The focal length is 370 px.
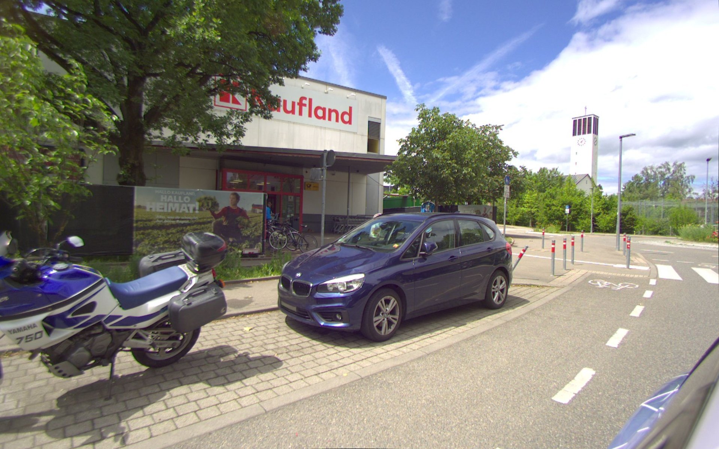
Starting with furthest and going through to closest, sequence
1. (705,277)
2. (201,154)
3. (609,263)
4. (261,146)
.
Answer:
(201,154) → (261,146) → (609,263) → (705,277)

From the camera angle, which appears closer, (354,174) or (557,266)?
(557,266)

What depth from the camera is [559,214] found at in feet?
155

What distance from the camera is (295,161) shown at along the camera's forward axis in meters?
23.6

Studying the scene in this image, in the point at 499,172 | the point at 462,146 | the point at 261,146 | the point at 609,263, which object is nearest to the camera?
the point at 609,263

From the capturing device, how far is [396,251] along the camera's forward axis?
482 centimetres

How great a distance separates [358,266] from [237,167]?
20.9 m

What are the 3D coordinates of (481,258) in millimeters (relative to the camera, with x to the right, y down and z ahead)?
(1997, 582, 5852)

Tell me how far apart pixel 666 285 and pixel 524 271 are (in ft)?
9.74

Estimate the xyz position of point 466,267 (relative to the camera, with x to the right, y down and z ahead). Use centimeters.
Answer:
(166, 68, 555)

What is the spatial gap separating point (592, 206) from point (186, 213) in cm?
4959

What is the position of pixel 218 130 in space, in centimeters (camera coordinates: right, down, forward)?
(-351, -223, 957)

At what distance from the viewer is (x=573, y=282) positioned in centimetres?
886

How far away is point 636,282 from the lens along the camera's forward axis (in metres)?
8.87

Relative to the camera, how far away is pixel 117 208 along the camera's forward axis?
385 inches

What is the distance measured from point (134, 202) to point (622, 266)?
14.4 m

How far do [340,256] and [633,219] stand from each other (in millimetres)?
49801

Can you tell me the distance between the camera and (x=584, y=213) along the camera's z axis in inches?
1820

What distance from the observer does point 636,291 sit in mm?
7834

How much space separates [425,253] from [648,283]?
23.0 ft

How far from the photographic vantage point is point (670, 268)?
11611 millimetres

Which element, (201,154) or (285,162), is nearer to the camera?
(201,154)

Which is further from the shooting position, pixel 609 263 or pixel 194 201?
pixel 609 263
